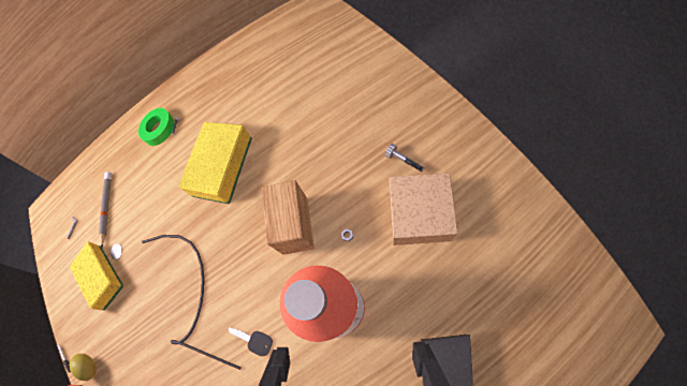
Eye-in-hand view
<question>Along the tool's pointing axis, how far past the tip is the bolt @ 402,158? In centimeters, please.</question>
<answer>About 26.8 cm along the axis.</answer>
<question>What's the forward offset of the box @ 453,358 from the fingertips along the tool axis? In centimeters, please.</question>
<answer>About 12.4 cm along the axis.</answer>
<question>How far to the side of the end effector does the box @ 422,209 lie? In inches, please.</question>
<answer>Around 3.3 in right.</answer>
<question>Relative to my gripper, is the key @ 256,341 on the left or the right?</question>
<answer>I'm going with left.</answer>
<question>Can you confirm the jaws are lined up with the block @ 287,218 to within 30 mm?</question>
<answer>No.</answer>
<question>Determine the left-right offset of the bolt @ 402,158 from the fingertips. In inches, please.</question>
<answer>2.7 in right, roughly.</answer>
